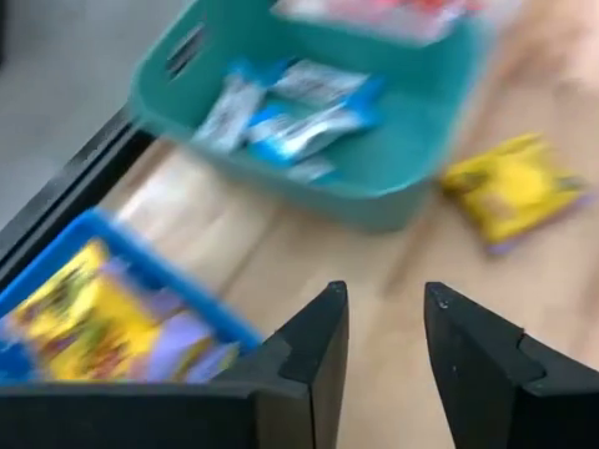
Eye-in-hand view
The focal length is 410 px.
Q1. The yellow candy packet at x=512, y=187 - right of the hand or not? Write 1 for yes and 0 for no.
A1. 1

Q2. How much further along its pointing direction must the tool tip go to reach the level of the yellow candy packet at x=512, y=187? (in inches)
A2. Approx. 6.1 in

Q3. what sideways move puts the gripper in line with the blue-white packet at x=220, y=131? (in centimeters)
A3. 10.8 cm to the left

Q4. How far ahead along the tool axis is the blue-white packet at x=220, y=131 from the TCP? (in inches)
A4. Approx. 8.2 in

